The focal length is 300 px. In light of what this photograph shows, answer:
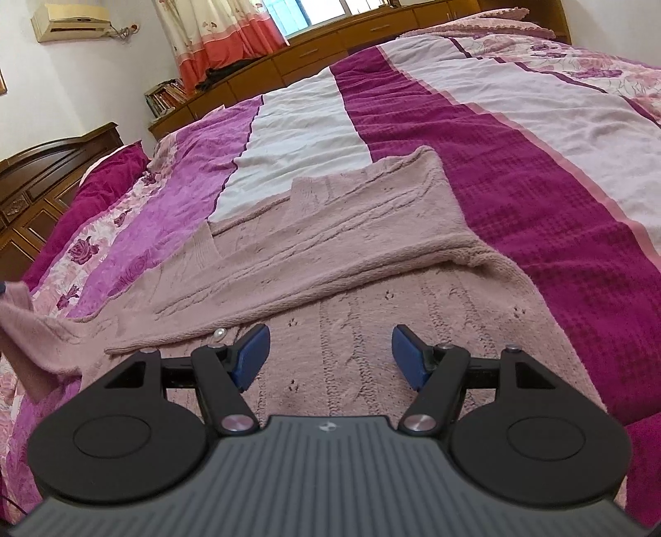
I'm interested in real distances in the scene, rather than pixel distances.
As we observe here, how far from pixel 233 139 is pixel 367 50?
55.2 centimetres

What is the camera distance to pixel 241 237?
384mm

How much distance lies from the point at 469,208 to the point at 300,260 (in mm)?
159

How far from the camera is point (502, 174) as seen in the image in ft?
0.859

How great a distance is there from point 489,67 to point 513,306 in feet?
2.075

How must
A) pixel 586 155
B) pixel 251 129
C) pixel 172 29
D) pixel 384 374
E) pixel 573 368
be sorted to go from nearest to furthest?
pixel 573 368
pixel 384 374
pixel 586 155
pixel 251 129
pixel 172 29

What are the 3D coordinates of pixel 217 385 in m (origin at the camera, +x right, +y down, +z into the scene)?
(-0.028, 0.032, 0.069)

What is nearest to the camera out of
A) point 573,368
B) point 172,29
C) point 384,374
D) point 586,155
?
point 573,368

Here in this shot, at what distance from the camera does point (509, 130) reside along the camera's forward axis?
0.298 meters

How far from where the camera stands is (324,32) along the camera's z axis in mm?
1904

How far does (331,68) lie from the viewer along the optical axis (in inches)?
37.65

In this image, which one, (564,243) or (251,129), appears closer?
(564,243)

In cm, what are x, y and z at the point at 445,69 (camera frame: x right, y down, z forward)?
(28.9, -47.1, 62.6)

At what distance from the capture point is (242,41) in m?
2.020

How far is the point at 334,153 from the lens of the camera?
1.498 ft

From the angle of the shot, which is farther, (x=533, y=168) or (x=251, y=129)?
(x=251, y=129)

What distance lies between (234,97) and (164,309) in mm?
2308

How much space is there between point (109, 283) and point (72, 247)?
481mm

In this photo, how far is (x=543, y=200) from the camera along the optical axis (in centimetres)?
20.8

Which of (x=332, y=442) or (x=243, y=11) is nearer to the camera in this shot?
(x=332, y=442)

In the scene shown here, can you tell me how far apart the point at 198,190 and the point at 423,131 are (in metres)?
0.557

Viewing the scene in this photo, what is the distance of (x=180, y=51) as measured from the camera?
2004 mm

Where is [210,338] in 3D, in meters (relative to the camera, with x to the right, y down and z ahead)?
(-0.105, 0.070, 0.251)
